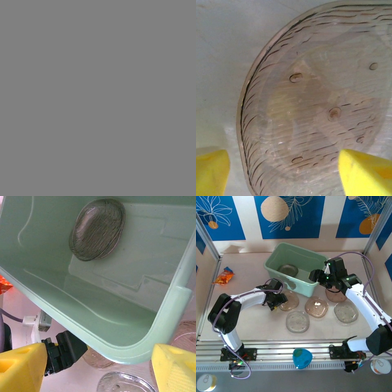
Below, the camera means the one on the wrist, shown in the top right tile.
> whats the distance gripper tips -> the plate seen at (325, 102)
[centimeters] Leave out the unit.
4.8
